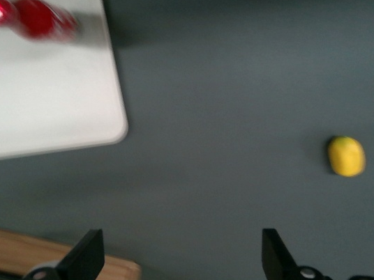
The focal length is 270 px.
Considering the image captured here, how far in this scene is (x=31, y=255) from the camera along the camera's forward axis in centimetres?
50.3

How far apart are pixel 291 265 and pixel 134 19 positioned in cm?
42.4

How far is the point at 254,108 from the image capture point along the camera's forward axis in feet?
1.586

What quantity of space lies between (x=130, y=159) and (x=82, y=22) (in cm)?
24.0

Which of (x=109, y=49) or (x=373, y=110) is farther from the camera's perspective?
(x=373, y=110)

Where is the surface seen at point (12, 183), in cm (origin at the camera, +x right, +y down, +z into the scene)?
(-32.1, 8.0, 50.1)

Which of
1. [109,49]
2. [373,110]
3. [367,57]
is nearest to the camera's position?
[109,49]

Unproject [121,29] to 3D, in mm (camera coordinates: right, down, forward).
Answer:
(-104, -178, 432)

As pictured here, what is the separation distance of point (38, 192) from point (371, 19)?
0.672 meters

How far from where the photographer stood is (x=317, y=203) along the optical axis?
0.553 m

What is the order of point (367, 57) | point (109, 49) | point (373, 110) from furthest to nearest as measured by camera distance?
point (373, 110), point (367, 57), point (109, 49)

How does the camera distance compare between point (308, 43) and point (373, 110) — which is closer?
point (308, 43)

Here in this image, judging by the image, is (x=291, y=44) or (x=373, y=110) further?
(x=373, y=110)

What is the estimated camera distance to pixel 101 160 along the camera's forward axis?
1.632ft

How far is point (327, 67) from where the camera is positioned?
46.8cm

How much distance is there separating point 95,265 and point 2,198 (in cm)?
48.3

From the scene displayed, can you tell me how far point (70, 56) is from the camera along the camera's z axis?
1.441 ft

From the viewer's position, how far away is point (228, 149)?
0.504 meters

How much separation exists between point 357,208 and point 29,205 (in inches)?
26.43

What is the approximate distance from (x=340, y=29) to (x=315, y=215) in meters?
0.371

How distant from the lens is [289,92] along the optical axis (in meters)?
0.478

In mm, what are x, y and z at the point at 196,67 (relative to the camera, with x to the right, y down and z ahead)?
(16, -123, 456)

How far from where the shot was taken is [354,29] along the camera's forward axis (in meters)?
0.451
